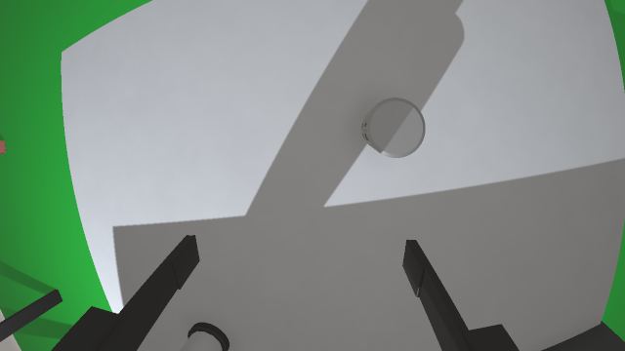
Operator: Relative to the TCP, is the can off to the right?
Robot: Yes
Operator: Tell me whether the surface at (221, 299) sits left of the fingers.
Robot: Yes
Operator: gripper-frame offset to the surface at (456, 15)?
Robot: Right by 8.9 inches, up by 8.5 inches and forward by 12.5 inches
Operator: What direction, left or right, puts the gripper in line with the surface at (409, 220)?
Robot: Right
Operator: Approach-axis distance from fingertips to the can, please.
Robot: 7.4 inches
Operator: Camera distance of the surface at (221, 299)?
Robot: 19.8 inches
